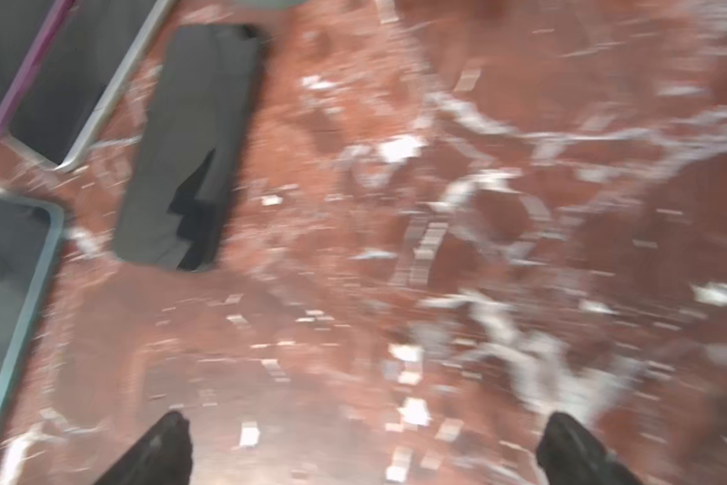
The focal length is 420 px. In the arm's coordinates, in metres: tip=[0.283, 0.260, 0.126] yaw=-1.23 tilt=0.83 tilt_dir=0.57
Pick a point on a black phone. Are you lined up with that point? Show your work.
Black phone: at (198, 112)
Going straight down, the gripper lands at: (415, 385)
Offset right in the picture ≈ -0.126 m
Offset up in the picture ≈ 0.145 m
Picture right, in the arm's axes = (cos(yaw), sin(yaw)) = (cos(-1.23), sin(-1.23)) = (0.334, -0.942)
Picture up, in the arm's axes = (-sin(yaw), cos(yaw)) = (0.942, 0.334)
Move = offset right × picture right + offset up × picture up = -0.126 × (0.334, -0.942) + 0.145 × (0.942, 0.334) = (0.095, 0.167) m
Target = tip + move = (0.283, 0.260) + (0.095, 0.167) = (0.378, 0.427) m
Distance to move = √(0.095² + 0.167²) = 0.192 m
Lined up (within 0.02 m)? 0.192 ≥ 0.02, so no
